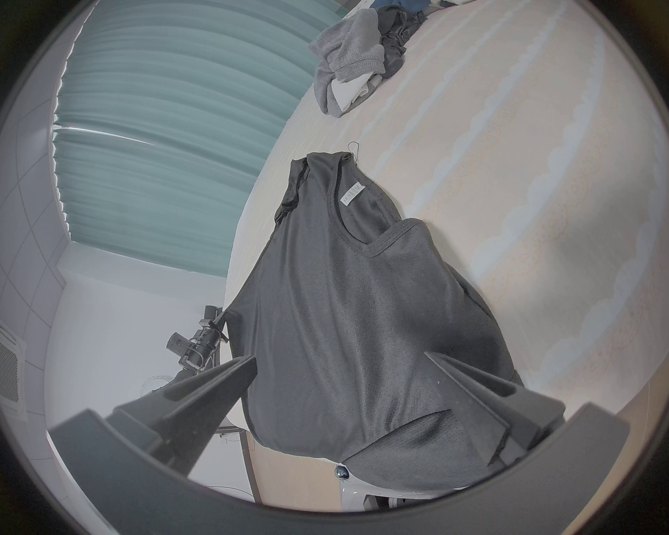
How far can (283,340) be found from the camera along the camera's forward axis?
0.284m

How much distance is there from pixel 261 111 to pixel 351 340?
1.652 metres

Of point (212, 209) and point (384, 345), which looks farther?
point (212, 209)

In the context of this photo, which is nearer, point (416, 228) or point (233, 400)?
point (233, 400)

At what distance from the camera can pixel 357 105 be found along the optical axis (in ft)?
0.863

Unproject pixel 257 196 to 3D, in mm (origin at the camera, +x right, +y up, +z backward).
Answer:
(-395, 366, -854)

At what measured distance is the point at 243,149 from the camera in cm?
125.1

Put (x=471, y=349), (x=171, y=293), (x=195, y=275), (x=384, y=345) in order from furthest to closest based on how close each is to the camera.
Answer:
1. (x=195, y=275)
2. (x=171, y=293)
3. (x=384, y=345)
4. (x=471, y=349)

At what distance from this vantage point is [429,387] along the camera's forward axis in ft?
0.322

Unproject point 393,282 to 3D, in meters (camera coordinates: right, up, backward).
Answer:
(0.048, -0.012, -0.142)

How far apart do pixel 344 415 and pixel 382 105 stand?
40.0 centimetres

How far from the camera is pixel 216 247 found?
198.6cm

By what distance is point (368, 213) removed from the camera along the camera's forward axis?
0.185m

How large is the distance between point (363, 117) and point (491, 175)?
0.236 m

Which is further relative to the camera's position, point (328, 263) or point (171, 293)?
point (171, 293)

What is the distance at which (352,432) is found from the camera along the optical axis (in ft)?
0.442

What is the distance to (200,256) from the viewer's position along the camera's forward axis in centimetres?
200.2

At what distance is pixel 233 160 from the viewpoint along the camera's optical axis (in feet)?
4.238

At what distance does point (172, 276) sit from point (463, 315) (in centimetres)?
290.6

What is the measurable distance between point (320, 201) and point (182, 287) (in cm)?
266.0

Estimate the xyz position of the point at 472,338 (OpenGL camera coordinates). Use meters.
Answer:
(0.082, -0.042, -0.087)

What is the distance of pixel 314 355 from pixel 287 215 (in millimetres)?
292

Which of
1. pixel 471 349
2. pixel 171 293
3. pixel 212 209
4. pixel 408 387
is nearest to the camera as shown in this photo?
pixel 471 349
